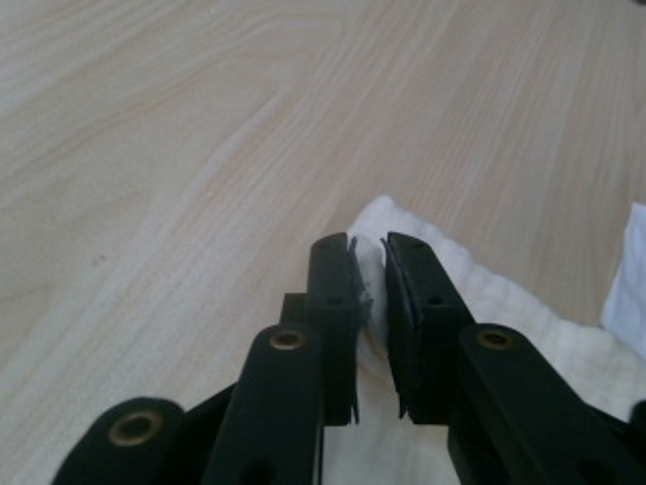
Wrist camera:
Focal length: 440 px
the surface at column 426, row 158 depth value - 18.7 cm.
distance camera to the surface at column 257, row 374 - 6.4 cm.
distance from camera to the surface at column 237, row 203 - 15.2 cm.
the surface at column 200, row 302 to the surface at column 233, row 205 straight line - 3.7 cm.
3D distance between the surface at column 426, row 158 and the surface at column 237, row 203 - 8.5 cm.
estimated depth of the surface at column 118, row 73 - 16.6 cm.
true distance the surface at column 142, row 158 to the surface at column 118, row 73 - 4.1 cm.
